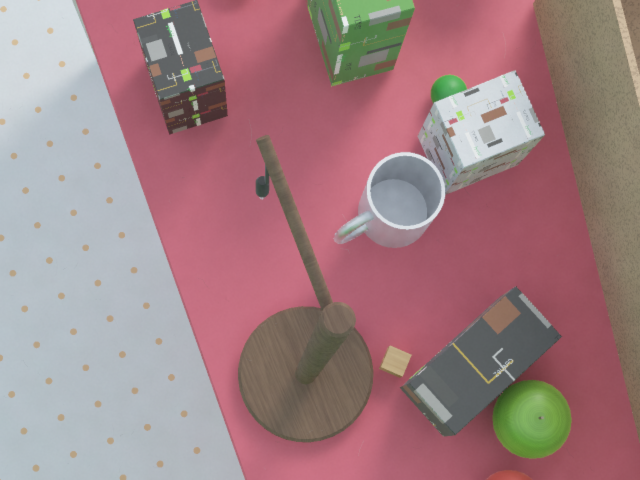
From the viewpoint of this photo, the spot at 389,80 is 124.1cm away.
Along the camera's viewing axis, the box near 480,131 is 111.3cm out.
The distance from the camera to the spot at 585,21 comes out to 111.2cm.
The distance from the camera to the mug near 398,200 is 121.7cm.
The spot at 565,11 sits 116.2cm from the camera.
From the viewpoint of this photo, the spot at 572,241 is 122.3cm away.
